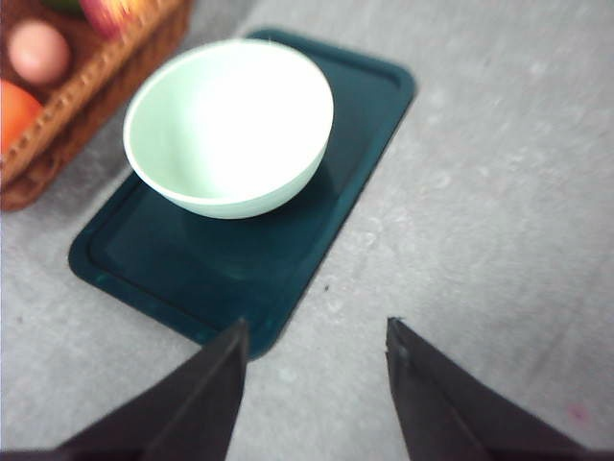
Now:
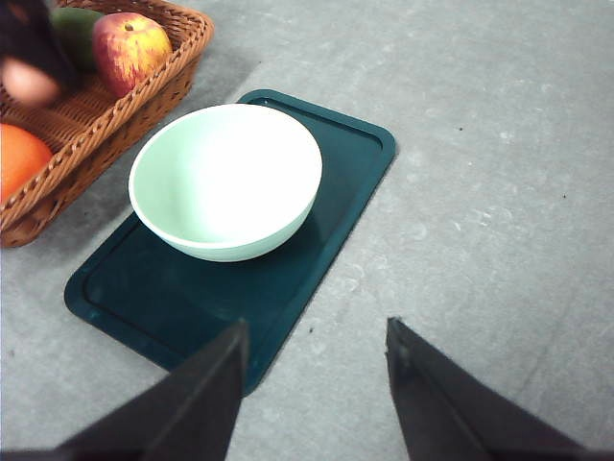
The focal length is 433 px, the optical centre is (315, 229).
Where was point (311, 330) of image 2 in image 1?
[326, 288]
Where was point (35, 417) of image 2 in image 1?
[47, 383]
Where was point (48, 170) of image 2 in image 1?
[39, 126]
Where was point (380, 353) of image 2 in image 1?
[400, 310]
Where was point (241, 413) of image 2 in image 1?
[256, 374]
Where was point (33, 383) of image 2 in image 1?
[43, 349]
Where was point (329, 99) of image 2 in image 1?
[339, 35]
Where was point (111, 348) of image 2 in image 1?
[120, 311]
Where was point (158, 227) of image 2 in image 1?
[159, 183]
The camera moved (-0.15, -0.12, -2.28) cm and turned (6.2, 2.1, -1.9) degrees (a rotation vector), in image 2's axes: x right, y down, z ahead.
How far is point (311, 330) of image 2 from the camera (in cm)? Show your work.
In image 1: (326, 288)
Lens distortion: small
With the camera's turn undone = (326, 288) rotated by (-6.2, -2.1, 1.9) degrees = (307, 337)
Parallax in y = 337 - 330 = 7 px, too small to triangulate
Depth ≈ 30.4 cm
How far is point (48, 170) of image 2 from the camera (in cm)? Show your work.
In image 1: (39, 126)
Lens distortion: small
With the camera's turn undone = (39, 126) rotated by (-6.2, -2.1, 1.9) degrees = (25, 163)
Parallax in x = 25 - 48 = -23 px
Pixels from centre = 25 - 315 = -290 px
Depth = (focal length × move right - pixels from centre × move ahead) / parallax = (433 × (-0.15) - (-290) × (-2.28)) / (-23) = (-64.95 - 661.2) / (-23) = -726.15 / (-23) = 31.6 cm
